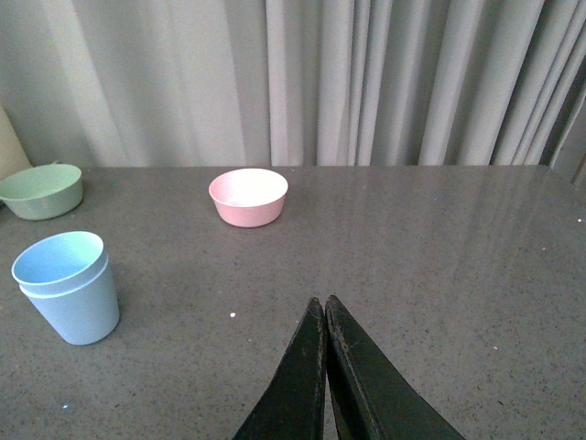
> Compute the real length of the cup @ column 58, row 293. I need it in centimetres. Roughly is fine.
Approx. 11 centimetres
